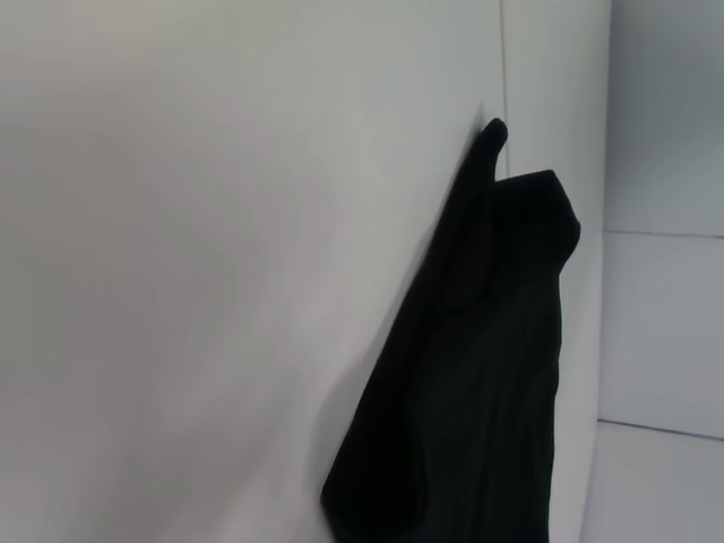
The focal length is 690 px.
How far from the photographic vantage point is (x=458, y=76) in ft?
0.995

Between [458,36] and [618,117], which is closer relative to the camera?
[458,36]

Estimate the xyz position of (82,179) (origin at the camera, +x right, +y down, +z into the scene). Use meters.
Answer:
(-0.042, -0.015, 0.108)

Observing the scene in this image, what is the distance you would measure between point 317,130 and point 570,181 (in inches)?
20.75

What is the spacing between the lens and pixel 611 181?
3.305ft

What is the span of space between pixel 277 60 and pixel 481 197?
184 mm

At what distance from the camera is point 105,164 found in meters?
0.113

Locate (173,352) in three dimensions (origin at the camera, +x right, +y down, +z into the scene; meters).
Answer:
(-0.035, 0.015, 0.133)

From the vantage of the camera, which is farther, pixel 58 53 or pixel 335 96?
pixel 335 96

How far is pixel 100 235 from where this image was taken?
0.113 m

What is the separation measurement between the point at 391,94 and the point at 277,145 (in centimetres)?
8.0

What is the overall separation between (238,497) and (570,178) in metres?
0.570

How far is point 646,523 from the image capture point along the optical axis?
1104mm

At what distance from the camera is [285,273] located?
0.173 meters

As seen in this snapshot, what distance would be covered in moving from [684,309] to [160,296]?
111.3 centimetres

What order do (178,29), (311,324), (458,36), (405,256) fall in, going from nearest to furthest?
(178,29) < (311,324) < (405,256) < (458,36)

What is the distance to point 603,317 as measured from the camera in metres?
1.151

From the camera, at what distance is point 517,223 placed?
333 mm

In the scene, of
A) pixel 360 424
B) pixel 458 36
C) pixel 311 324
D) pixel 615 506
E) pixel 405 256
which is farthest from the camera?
pixel 615 506

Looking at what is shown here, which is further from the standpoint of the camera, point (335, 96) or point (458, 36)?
point (458, 36)

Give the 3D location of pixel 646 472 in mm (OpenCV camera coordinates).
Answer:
(493, 332, 1176)

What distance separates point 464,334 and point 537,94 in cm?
28.0

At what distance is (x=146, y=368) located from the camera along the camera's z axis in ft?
0.414
